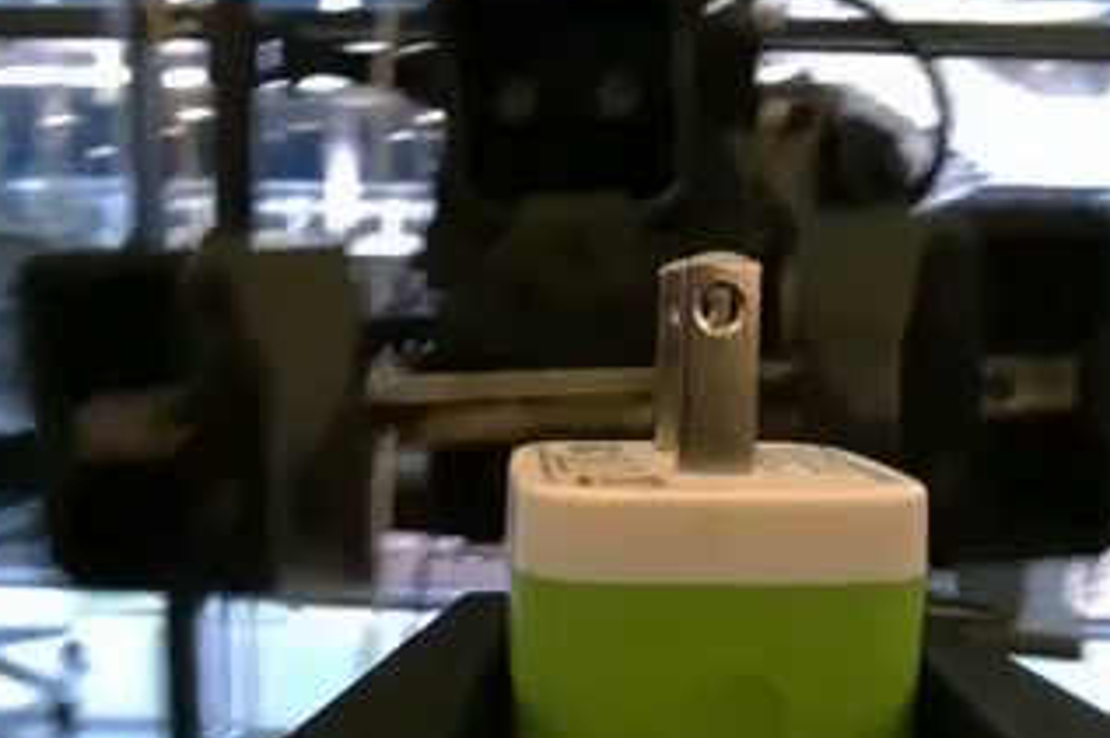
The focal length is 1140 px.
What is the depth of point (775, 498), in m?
0.08
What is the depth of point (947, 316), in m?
0.18
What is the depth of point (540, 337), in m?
0.20
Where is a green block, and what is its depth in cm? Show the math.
Position in the image: (716, 697)
Endpoints: (509, 619), (922, 619)
Size in the image = 922 - 509 = 413 px
True size ≈ 3.1 cm
Distance from the camera = focal length * true size / size in the image = 1140 * 3.1 / 413 = 8.6 cm
